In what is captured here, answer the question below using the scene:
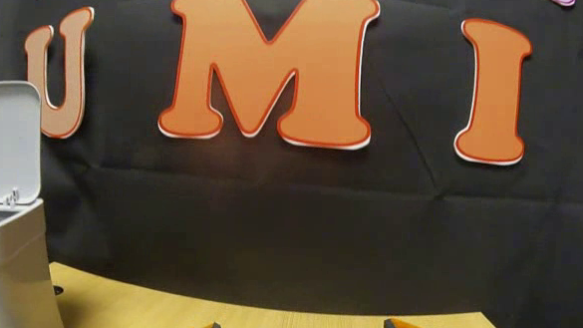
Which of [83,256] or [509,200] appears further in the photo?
[83,256]

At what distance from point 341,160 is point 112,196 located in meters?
0.466

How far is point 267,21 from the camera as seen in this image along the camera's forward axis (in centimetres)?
51.4

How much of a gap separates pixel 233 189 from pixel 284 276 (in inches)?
8.74

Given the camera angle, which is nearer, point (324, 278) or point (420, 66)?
point (420, 66)

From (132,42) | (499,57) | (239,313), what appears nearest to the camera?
(499,57)

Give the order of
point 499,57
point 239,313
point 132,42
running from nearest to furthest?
1. point 499,57
2. point 132,42
3. point 239,313

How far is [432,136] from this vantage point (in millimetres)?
525

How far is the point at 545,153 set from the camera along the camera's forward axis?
514 mm

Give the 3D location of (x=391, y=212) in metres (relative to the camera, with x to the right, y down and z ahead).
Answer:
(0.182, 0.099, 0.552)

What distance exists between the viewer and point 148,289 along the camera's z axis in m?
0.626

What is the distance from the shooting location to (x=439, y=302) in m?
0.586

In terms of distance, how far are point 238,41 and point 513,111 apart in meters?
0.538

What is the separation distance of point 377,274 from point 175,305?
427 mm

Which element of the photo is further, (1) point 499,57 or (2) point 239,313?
(2) point 239,313

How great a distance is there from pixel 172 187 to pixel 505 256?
71.6cm

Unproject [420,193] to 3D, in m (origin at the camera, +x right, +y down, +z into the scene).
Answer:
(0.234, 0.059, 0.543)

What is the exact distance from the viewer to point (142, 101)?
55.0 centimetres

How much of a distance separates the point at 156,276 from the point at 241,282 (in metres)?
0.195

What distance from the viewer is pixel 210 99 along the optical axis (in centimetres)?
53.8

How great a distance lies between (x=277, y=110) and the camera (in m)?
0.529

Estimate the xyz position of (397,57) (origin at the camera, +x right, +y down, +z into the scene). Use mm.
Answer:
(183, -214, 509)

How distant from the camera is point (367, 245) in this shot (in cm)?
56.8
